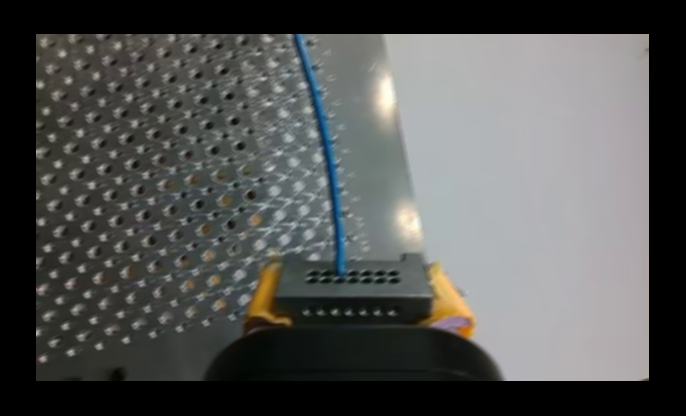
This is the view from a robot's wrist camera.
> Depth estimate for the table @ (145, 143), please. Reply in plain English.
The table @ (145, 143) is at a depth of 33.3 centimetres.
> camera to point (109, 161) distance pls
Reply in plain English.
The distance from the camera to point (109, 161) is 32.9 centimetres.
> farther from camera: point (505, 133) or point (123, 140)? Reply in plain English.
For point (505, 133) versus point (123, 140), the deeper object is point (505, 133).
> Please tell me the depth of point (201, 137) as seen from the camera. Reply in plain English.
Seen from the camera, point (201, 137) lies at a depth of 33.9 centimetres.
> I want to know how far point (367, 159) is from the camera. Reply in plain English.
In this image, the depth of point (367, 159) is roughly 35.6 centimetres.
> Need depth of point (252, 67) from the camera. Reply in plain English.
From the lens, point (252, 67) is about 34.4 centimetres away.
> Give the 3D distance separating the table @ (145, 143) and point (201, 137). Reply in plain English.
The distance of the table @ (145, 143) from point (201, 137) is about 4.2 centimetres.
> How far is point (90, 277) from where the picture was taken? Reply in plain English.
The camera sees point (90, 277) at a depth of 32.8 centimetres.
